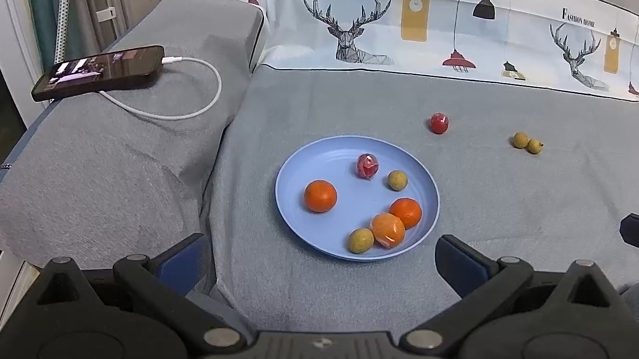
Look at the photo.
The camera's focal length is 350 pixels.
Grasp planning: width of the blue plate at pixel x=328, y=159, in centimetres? 19.7 centimetres.
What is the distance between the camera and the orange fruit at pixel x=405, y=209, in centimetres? 38.6 centimetres.
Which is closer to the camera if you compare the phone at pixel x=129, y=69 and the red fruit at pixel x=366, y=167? The phone.
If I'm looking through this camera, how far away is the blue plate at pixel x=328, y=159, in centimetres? 46.8 centimetres.
